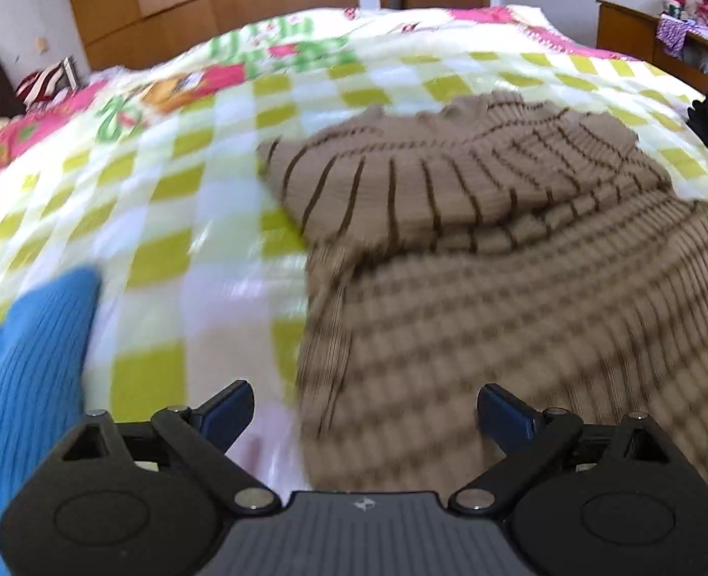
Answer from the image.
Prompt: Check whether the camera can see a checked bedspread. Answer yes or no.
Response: Yes

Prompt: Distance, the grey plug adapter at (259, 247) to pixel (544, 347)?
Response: Not in frame

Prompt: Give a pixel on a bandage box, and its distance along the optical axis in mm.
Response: Not in this picture

